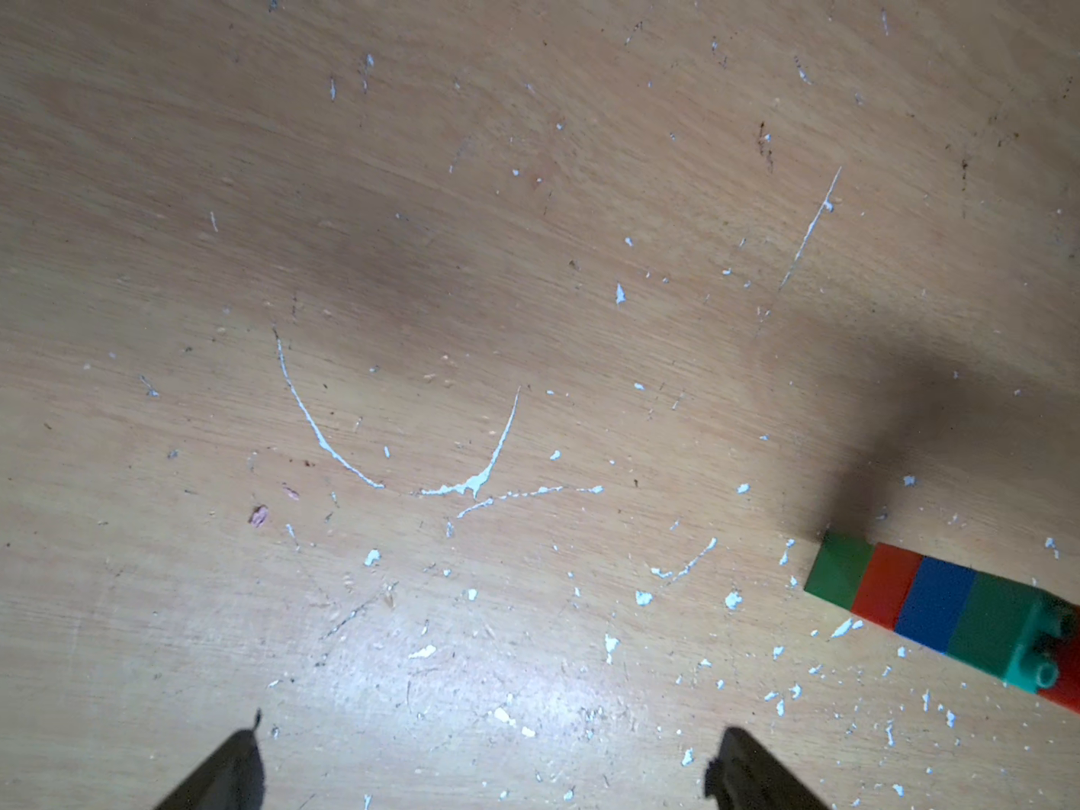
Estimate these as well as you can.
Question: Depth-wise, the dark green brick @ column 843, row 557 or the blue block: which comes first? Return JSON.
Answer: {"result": "blue block"}

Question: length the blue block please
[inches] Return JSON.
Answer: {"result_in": 1.2}

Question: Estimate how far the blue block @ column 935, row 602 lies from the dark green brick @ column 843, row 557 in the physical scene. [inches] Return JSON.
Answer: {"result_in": 2.2}

